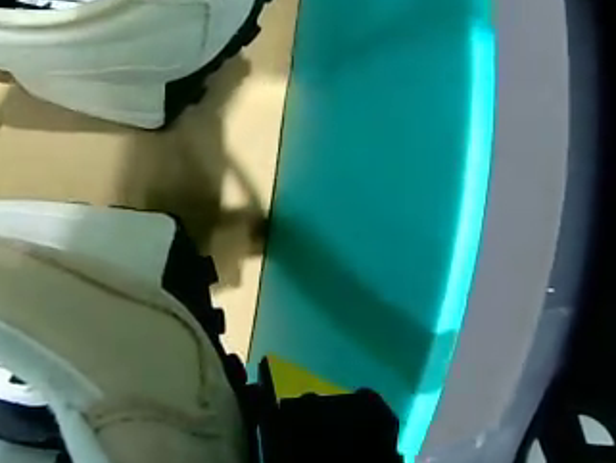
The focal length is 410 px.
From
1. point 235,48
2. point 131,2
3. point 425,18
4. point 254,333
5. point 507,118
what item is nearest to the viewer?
point 131,2

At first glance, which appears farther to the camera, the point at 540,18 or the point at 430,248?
the point at 540,18

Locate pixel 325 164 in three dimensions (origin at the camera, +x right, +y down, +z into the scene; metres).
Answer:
(0.007, -0.026, 0.159)

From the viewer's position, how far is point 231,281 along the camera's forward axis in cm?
20.8

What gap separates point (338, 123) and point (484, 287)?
21.5 centimetres

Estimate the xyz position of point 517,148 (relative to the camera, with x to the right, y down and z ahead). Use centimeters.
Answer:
(17.0, -6.2, 29.1)

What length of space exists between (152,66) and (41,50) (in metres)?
0.04

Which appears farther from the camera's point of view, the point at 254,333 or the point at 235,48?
the point at 254,333

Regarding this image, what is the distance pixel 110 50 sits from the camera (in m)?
0.10

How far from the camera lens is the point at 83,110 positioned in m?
0.16

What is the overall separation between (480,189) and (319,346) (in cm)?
8.5

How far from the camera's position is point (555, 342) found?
5.718 ft

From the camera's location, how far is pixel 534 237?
12.48 inches

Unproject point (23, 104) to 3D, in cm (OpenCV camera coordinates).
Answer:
(-13.4, -6.0, 15.3)

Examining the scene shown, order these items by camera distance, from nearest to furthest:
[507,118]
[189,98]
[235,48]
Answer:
[235,48] < [189,98] < [507,118]

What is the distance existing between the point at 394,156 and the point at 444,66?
0.03 meters

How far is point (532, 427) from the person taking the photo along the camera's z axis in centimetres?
181.5

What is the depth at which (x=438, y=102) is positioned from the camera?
0.10 m

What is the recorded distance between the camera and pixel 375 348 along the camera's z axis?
116 millimetres

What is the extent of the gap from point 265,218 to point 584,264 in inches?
84.04

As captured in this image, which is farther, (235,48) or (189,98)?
(189,98)

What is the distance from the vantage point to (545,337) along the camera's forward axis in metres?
1.69

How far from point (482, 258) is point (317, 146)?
0.19m
